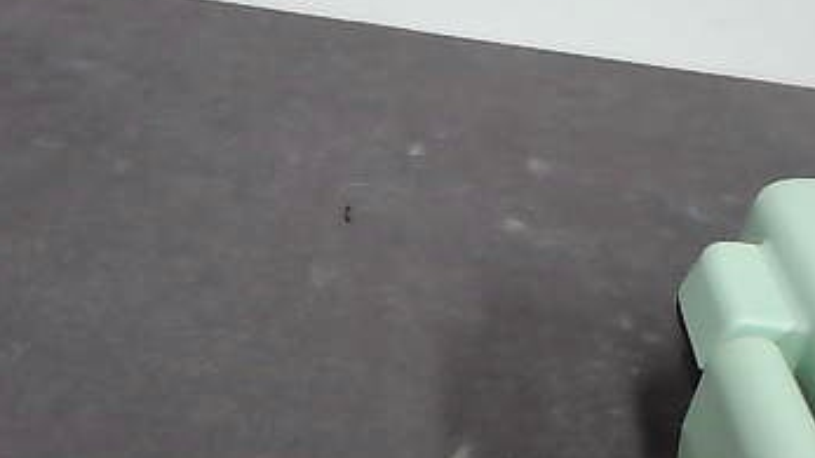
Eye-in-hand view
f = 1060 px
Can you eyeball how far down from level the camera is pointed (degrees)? 28 degrees
